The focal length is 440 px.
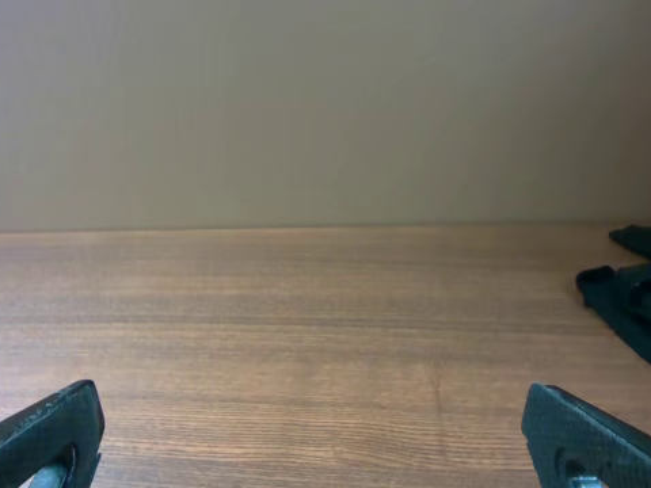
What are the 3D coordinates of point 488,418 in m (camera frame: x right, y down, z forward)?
(0.118, 0.127, 0.319)

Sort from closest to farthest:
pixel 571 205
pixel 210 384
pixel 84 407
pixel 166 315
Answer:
pixel 84 407 < pixel 210 384 < pixel 166 315 < pixel 571 205

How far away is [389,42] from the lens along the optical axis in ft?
1.670

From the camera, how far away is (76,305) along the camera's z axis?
474 mm

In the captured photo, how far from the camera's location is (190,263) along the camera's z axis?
550 millimetres

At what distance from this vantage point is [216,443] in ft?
1.011

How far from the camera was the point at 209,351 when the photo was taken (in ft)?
1.304

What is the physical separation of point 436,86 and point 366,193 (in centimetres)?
16.3

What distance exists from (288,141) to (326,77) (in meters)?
0.094

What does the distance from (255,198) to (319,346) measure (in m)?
0.285

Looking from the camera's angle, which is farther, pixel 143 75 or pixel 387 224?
pixel 387 224

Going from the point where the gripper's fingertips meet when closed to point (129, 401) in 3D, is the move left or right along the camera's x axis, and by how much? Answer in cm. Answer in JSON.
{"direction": "left", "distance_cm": 15.5}

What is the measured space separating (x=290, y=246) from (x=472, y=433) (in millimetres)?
338

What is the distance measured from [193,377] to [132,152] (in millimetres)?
357

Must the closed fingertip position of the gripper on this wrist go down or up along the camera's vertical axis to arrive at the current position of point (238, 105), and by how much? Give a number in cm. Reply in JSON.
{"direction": "up", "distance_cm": 21.0}

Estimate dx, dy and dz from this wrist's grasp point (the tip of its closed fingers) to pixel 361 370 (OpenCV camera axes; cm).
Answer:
(3.1, 7.2, 27.4)

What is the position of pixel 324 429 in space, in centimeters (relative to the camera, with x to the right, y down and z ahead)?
(-0.1, 13.3, 31.7)

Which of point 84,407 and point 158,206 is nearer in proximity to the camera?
point 84,407

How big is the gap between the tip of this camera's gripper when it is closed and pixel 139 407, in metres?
0.300

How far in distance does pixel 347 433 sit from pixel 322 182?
36.4 centimetres

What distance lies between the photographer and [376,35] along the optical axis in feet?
1.657

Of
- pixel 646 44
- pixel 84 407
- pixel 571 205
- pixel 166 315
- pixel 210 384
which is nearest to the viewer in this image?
pixel 84 407

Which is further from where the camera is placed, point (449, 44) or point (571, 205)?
point (571, 205)

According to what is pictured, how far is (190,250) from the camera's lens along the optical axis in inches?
23.07

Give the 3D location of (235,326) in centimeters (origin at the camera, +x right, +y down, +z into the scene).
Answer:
(-8.9, 8.1, 43.2)

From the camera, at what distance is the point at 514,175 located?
589 millimetres

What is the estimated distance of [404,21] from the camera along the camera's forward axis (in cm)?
49.6
